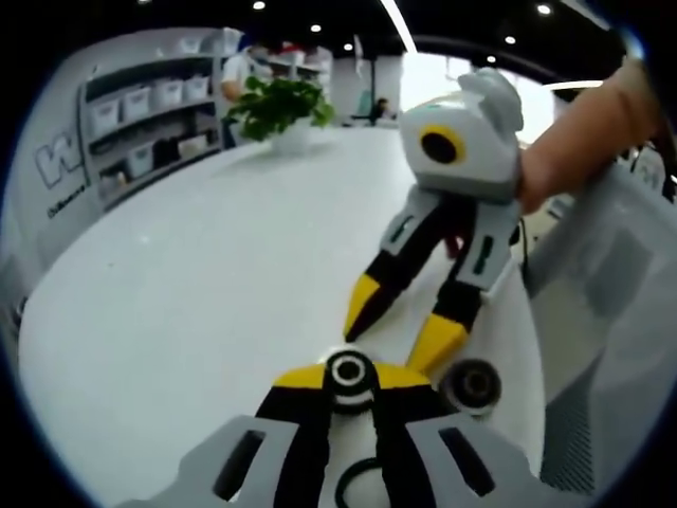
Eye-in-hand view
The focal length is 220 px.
Estimate the distance from the camera to the point at (421,343). Answer in centimetres. Answer: 11.3 cm
Which is further off, the point at (353,84) or the point at (332,429)? Answer: the point at (353,84)
Tell me if the point at (208,105) is farther away than the point at (423,127). Return a boolean. Answer: true
Work out which of the point at (383,76) and the point at (281,295) is closer to the camera. Answer: the point at (281,295)
